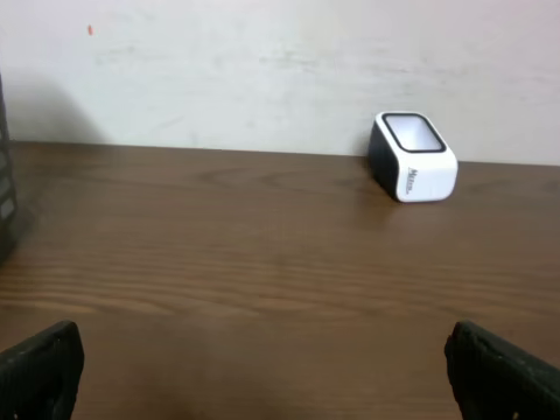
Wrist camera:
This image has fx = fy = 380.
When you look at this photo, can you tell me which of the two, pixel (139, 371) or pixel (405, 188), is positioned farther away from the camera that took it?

pixel (405, 188)

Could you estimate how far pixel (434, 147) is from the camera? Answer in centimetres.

50.8cm

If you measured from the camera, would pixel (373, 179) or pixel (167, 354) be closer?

pixel (167, 354)

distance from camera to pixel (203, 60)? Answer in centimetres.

53.2cm

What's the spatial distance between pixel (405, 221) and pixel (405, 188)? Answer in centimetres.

5.1cm

